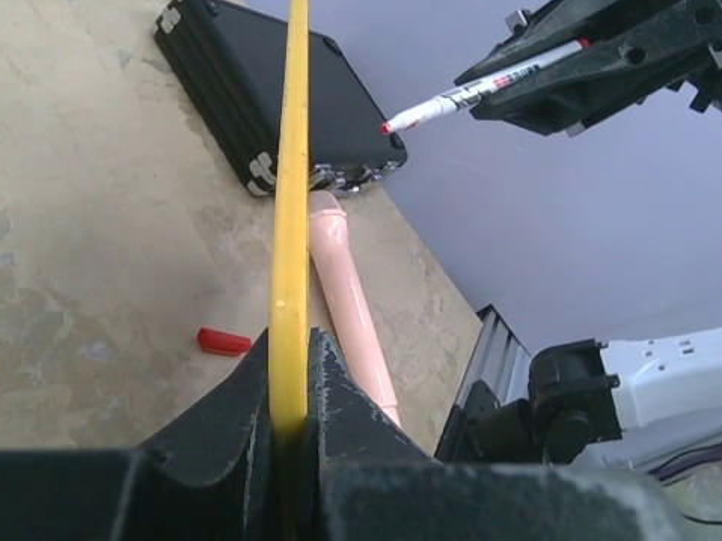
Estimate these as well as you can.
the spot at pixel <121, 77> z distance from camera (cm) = 48
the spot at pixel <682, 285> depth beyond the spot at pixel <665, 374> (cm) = 26
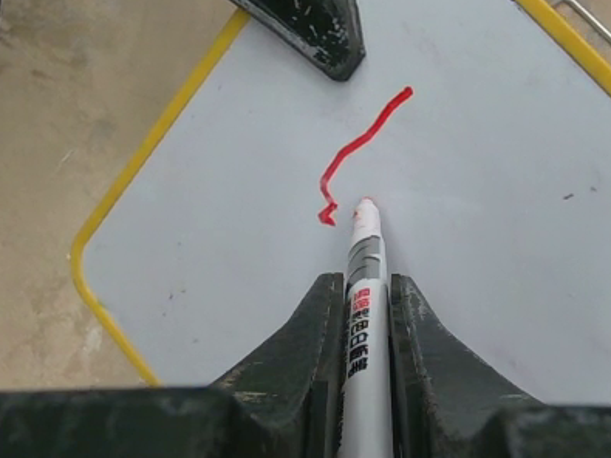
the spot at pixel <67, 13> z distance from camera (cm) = 43
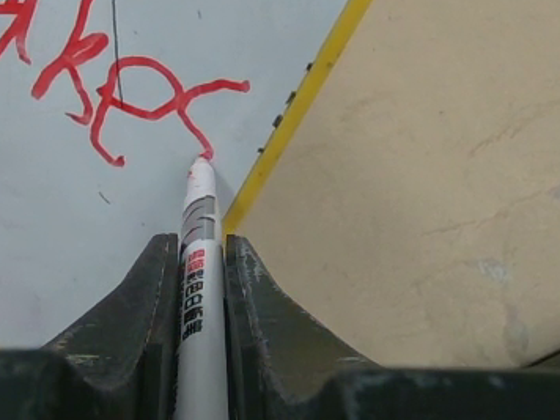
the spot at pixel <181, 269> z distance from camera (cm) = 13
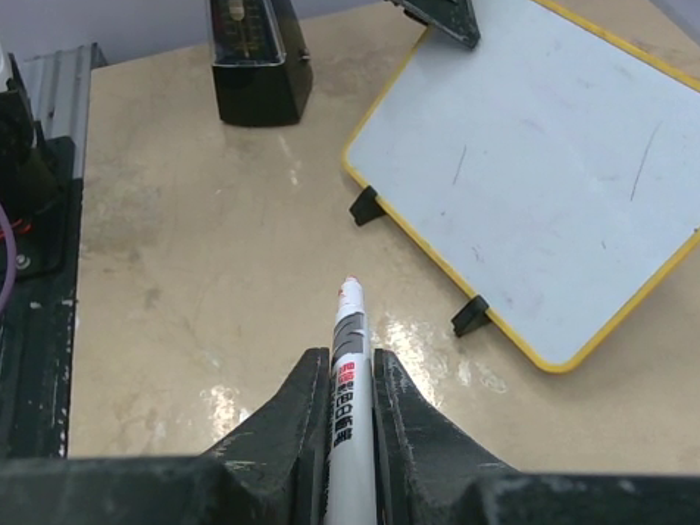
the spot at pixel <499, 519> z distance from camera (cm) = 4
